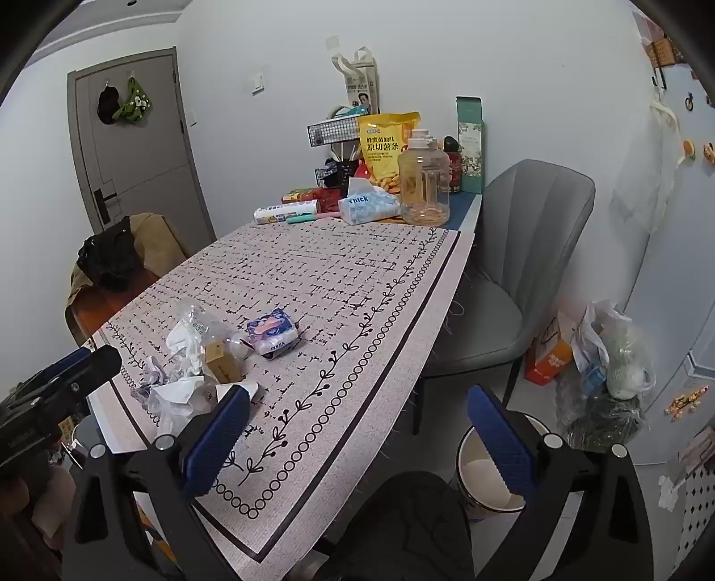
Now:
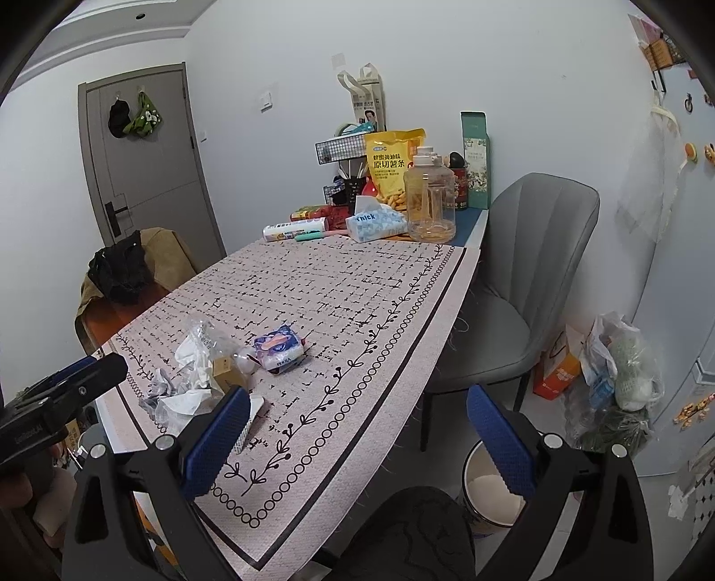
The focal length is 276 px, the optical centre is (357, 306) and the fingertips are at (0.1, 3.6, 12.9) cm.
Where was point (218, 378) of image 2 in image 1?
[211, 364]
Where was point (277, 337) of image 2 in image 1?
[270, 321]
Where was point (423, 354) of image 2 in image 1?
[419, 338]
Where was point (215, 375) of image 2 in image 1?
[208, 361]
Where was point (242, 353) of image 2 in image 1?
[235, 337]
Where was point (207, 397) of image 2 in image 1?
[200, 385]
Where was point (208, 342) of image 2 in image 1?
[200, 327]
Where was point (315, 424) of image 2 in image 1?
[311, 409]
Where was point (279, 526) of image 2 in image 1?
[278, 516]
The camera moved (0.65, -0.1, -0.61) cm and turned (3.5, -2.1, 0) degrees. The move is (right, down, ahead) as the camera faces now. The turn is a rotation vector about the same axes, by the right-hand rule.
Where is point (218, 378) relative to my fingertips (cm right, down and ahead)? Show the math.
Same point in image 1: (211, 364)
Lens distortion: too large to triangulate
Depth by eye ≈ 28.1 cm
Right of the camera ≈ -16.0 cm
Down from the camera ≈ 8.2 cm
Offset = (right, down, depth) − fingertips = (-16.0, 8.2, 28.1) − (0.1, 3.6, 12.9) = (-16.1, 4.6, 15.2) cm
Between the fingers? no
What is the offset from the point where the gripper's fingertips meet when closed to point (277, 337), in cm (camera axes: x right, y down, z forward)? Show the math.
Same point in image 1: (270, 321)
Lens distortion: small
Without the rotation = (270, 321) rotated by (-3.5, 2.1, 0) degrees = (281, 338)
Disparity in x = 281 − 277 = 4 px, too small to triangulate
Depth by eye ≈ 36.6 cm
Right of the camera ≈ -11.0 cm
Down from the camera ≈ 4.2 cm
Offset = (right, down, depth) − fingertips = (-11.0, 4.2, 36.6) − (0.1, 3.6, 12.9) = (-11.1, 0.6, 23.7) cm
Between the fingers? no
